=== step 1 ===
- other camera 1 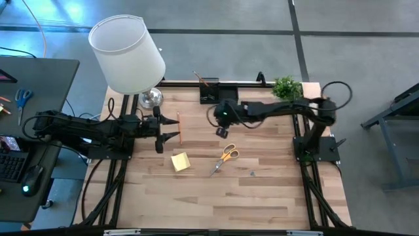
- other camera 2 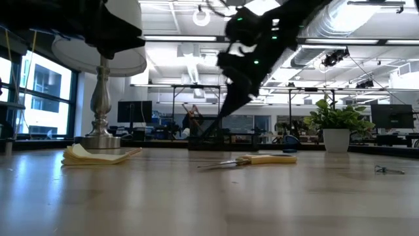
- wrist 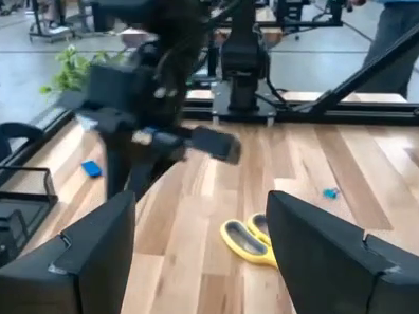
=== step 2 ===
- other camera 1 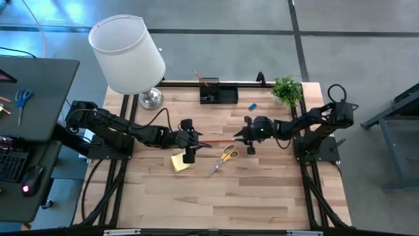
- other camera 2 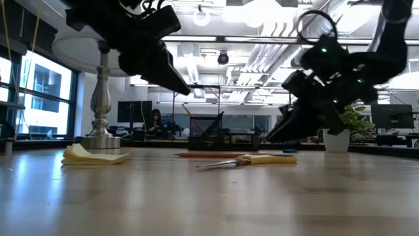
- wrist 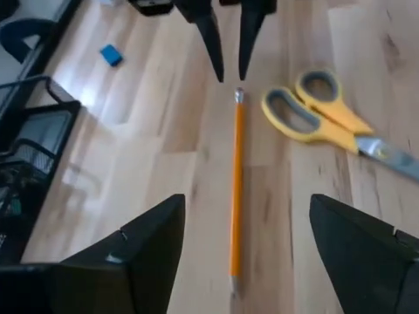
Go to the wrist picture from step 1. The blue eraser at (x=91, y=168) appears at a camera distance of 525 mm.
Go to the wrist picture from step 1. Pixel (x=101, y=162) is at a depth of 553 mm.
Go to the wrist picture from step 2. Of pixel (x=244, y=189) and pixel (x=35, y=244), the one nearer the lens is pixel (x=244, y=189).
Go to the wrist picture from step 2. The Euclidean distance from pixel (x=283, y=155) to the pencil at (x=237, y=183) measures 46 mm.
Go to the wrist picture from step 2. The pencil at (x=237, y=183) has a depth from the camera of 238 mm.
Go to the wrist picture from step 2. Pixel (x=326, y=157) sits 225 mm from the camera.
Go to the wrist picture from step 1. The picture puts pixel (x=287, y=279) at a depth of 95 mm.
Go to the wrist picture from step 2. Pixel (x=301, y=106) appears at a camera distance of 251 mm.
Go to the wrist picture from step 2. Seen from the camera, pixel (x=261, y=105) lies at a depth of 274 mm.
